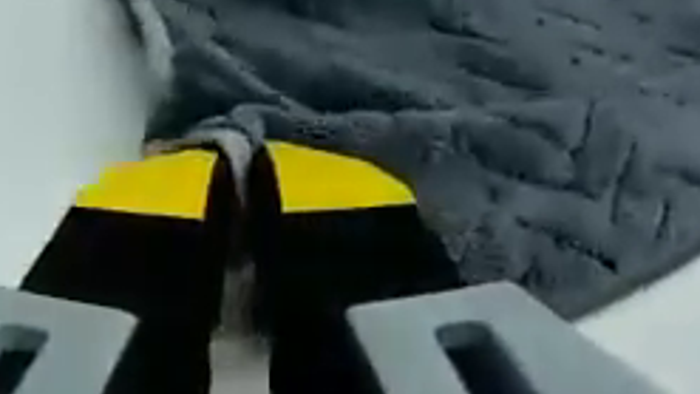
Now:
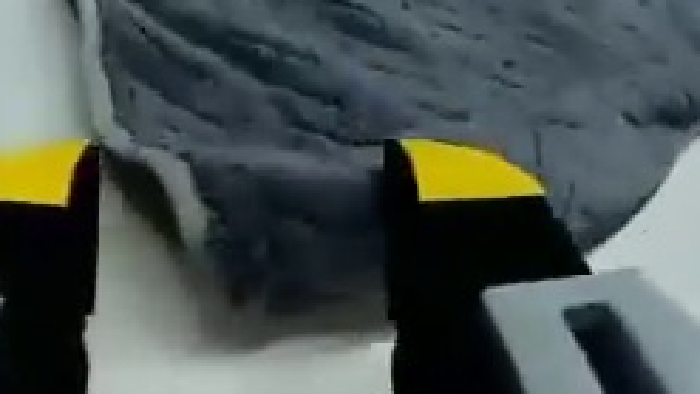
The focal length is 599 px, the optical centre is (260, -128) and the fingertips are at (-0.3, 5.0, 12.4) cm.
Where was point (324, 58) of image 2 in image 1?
[447, 102]
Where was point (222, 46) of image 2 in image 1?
[321, 97]
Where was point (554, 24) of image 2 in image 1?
out of view
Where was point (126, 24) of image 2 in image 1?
[203, 71]
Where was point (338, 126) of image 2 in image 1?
[467, 168]
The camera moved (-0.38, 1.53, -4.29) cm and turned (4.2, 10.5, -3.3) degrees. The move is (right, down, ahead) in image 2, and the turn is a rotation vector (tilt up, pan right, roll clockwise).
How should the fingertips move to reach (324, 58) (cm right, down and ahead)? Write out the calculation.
In image 1: (447, 102)
Lens distortion: too large to triangulate
Estimated depth ≈ 19.5 cm
Right of the camera ≈ 2.2 cm
Down from the camera ≈ 6.3 cm
Offset = (right, down, depth) - fingertips = (2.2, 6.3, 19.5) - (-0.3, 5.0, 12.4) = (2.5, 1.3, 7.1) cm
Between the fingers? no
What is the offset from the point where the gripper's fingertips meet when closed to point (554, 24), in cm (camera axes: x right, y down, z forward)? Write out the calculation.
In image 1: out of view, so can't triangulate
Estimated depth ≈ 26.9 cm
Right of the camera ≈ 14.8 cm
Down from the camera ≈ 7.6 cm
Offset = (right, down, depth) - fingertips = (14.8, 7.6, 26.9) - (-0.3, 5.0, 12.4) = (15.1, 2.6, 14.5) cm
Between the fingers? no
